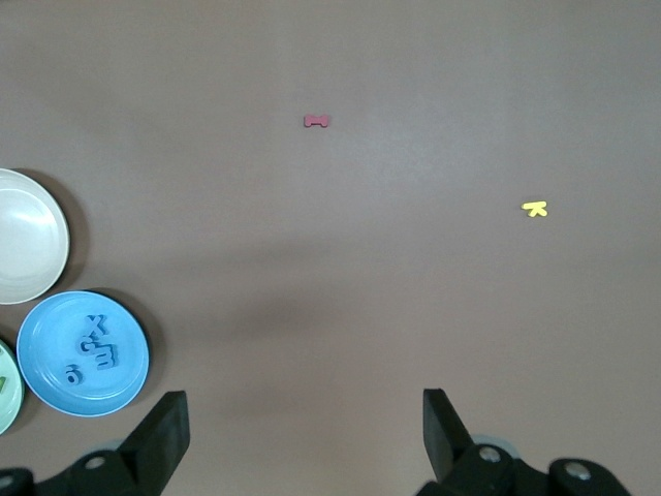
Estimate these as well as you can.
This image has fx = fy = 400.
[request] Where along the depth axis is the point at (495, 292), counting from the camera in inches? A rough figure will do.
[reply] ~24 inches.
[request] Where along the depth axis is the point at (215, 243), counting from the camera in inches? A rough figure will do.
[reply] ~23 inches.
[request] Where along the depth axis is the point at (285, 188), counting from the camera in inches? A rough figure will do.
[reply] ~23 inches.
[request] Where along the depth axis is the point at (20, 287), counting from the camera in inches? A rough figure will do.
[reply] ~23 inches.
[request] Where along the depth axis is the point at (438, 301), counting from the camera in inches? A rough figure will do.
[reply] ~24 inches.
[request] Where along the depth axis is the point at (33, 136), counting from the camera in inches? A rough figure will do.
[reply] ~23 inches.
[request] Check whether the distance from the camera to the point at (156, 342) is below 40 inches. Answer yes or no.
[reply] Yes.
